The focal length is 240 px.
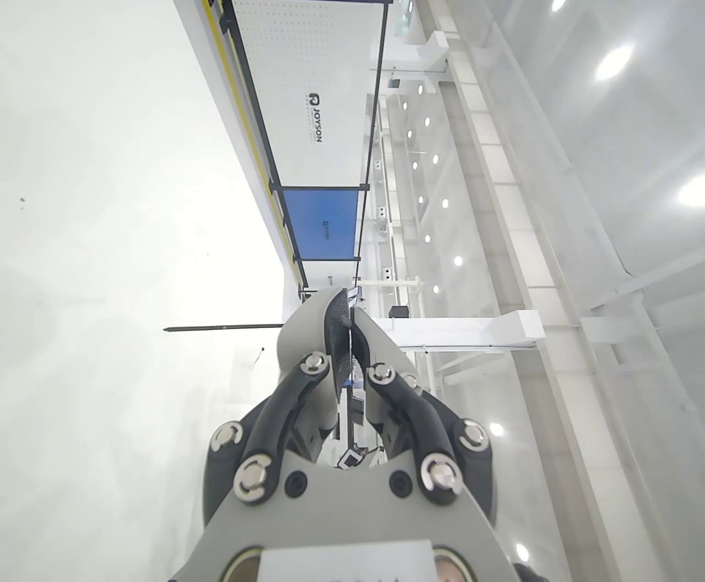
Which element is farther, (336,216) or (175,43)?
(336,216)

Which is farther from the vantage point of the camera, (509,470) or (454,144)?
(454,144)

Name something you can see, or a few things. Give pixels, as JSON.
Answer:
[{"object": "zip tie", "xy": [219, 328]}]

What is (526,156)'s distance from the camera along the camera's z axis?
358.5cm

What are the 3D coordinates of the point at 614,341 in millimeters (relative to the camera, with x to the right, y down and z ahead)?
(2808, 478, 2548)

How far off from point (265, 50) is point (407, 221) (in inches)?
163.50

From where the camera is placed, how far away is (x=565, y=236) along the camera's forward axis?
3.07m

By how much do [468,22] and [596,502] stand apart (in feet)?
23.19

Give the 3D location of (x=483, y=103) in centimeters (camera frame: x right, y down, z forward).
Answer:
(225.6, -315.5, 401.0)

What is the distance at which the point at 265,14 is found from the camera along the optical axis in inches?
47.72

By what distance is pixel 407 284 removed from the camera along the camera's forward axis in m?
4.38

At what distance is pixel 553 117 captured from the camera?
129.90 inches

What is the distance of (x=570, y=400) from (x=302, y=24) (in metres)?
3.75

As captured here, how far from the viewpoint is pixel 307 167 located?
1.77 meters

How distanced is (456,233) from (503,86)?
96.44 inches

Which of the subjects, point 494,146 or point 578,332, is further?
point 494,146

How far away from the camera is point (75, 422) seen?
0.17 metres

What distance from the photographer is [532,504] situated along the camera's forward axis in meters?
2.74
